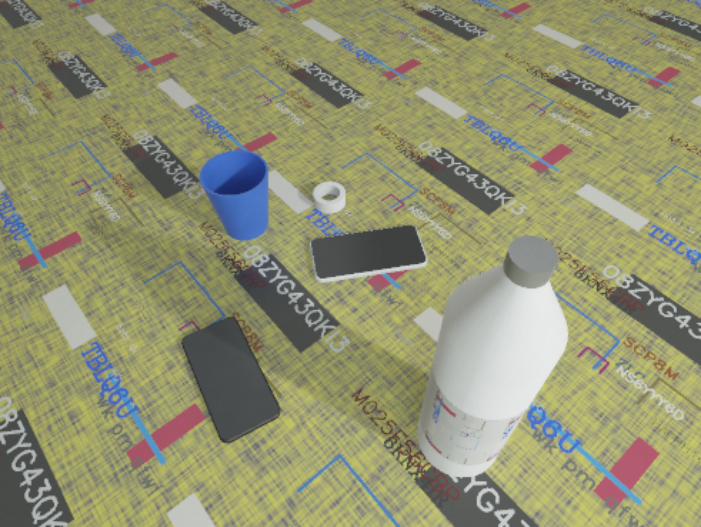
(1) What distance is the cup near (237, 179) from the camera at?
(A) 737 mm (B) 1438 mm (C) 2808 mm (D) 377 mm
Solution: (A) 737 mm
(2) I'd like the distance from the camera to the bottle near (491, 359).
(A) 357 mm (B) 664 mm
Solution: (A) 357 mm
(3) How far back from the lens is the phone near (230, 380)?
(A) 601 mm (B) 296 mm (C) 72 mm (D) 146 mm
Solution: (A) 601 mm
